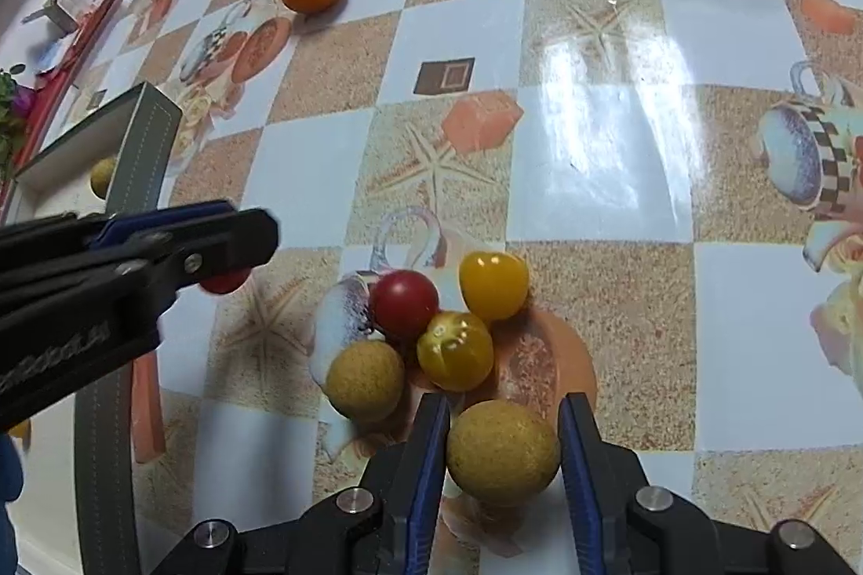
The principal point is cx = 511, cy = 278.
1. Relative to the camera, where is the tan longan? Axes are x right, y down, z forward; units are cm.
(0.1, 3.9, 10.8)
